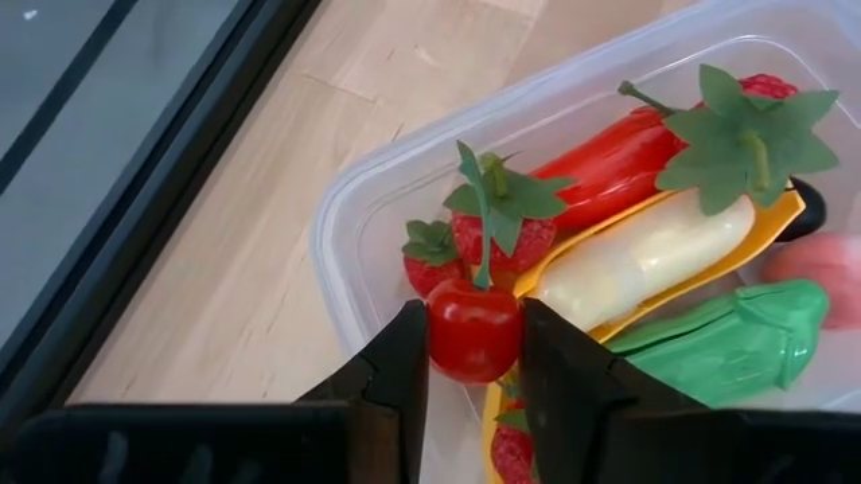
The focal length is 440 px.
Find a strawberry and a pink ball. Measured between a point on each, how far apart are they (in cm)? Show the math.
Strawberry: at (525, 202), depth ≈ 12.3 cm
Pink ball: at (821, 257), depth ≈ 13.0 cm
Offset across the image ≈ 9.2 cm
Depth offset = 13.0 - 12.3 = 0.7 cm
Distance = √(offset across the image² + depth offset²) = √(9.2² + 0.7²) = 9.2 cm
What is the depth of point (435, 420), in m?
0.158
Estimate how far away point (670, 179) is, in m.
0.125
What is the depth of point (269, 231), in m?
0.182
